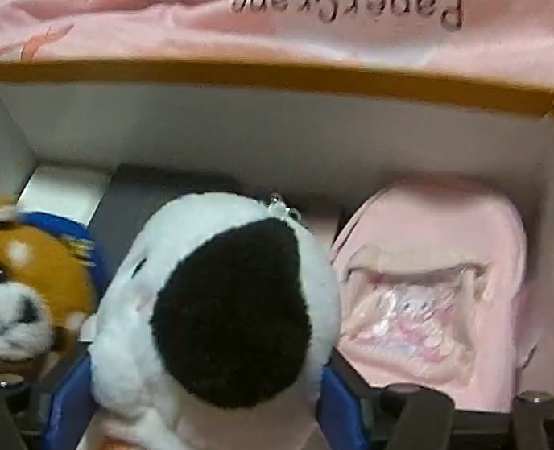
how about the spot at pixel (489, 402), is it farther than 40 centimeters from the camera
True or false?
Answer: false
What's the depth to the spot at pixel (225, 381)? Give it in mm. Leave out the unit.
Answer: 114
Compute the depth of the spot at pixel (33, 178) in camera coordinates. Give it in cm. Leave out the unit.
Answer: 35.1
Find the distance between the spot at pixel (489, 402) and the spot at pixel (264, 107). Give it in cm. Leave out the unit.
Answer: 15.9
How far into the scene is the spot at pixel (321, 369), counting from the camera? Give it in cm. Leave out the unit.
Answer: 12.3
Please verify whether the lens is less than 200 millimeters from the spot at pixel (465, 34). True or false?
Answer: false
